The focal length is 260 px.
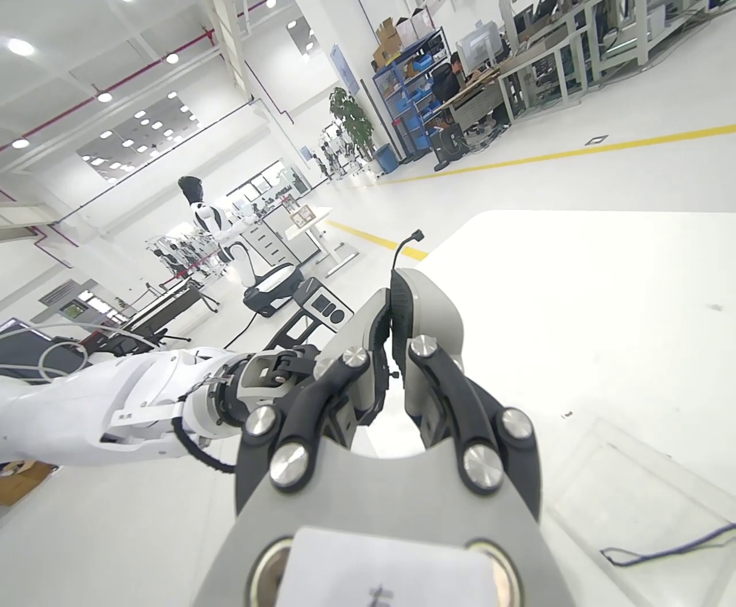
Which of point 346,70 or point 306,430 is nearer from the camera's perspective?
point 306,430

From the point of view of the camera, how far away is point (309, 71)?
527.7 cm

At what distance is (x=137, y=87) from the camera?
4.588 meters

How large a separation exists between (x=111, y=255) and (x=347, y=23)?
19.255ft

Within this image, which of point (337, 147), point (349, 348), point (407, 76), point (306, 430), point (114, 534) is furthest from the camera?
point (337, 147)

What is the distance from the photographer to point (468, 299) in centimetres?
50.9

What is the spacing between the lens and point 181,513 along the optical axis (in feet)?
4.569

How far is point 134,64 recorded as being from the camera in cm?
437.4

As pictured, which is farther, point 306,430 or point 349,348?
point 349,348

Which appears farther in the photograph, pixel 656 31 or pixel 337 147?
pixel 337 147

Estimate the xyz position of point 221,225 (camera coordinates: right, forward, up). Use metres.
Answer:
(-1.642, 2.481, 0.565)

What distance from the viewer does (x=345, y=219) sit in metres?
4.246

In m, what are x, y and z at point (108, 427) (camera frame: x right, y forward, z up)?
(-0.254, 0.230, -0.129)

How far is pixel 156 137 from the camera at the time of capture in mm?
5035

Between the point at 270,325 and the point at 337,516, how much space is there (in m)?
2.914

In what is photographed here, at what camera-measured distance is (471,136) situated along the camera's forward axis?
11.940ft

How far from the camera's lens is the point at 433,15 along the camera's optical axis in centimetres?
400.0

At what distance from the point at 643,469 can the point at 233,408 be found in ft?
1.203

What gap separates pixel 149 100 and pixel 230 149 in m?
1.390

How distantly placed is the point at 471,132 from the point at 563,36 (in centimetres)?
125.5

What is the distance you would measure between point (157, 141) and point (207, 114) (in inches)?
43.63

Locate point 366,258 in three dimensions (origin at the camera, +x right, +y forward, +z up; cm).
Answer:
(-24.2, 264.7, 25.5)

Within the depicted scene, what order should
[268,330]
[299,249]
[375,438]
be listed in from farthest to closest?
[299,249], [268,330], [375,438]
